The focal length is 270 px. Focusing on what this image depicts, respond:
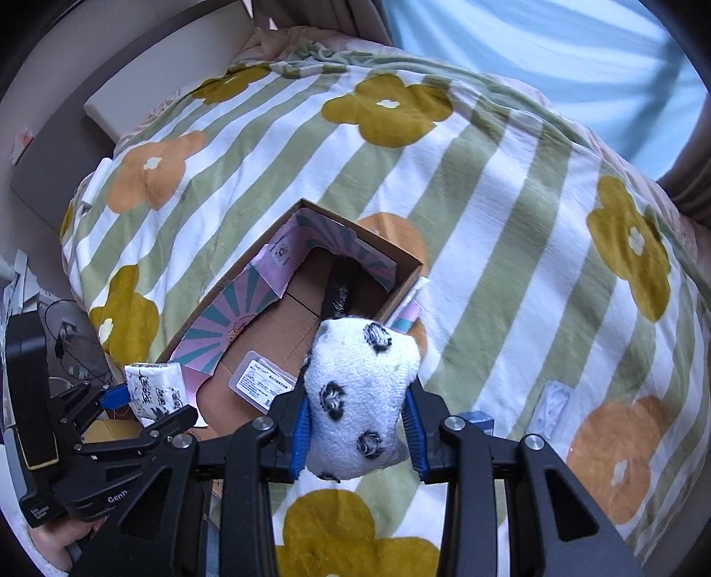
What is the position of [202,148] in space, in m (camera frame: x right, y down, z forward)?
(-0.344, -0.347, 0.469)

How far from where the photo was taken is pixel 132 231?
414 millimetres

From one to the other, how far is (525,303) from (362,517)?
1.139 ft

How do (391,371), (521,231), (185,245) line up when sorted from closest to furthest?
(391,371)
(521,231)
(185,245)

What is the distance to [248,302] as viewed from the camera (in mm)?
319

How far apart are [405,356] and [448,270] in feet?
0.94

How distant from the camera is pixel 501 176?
349mm

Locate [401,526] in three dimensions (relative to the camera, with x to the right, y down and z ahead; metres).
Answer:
(0.053, 0.264, 0.235)

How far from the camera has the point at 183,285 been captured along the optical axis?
385 millimetres

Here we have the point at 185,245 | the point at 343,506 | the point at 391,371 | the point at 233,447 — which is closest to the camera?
the point at 233,447

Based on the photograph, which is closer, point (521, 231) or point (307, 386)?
point (307, 386)

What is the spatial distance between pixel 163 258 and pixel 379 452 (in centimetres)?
50.9

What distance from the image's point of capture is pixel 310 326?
35.0cm

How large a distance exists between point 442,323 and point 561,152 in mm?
439

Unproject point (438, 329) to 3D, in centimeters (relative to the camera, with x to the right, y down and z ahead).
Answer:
(10.6, 3.6, 33.6)

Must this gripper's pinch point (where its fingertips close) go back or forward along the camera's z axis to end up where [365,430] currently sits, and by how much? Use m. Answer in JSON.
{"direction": "back", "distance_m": 0.039}

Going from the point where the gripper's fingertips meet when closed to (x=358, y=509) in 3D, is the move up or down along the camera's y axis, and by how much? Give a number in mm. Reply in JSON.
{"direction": "down", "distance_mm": 208}

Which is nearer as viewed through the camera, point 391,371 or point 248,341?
point 391,371

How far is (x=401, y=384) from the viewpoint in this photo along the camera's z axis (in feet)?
0.31

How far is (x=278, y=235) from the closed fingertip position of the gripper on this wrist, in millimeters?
228

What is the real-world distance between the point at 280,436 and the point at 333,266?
294 mm

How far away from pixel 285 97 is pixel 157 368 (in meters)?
0.68

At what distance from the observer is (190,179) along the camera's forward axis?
424 mm

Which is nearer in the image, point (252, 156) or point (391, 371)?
point (391, 371)

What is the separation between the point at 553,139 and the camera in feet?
1.18

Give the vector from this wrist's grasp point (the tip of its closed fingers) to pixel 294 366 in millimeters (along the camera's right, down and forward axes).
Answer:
(-79, 46, 203)

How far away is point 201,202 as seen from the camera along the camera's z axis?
0.42m
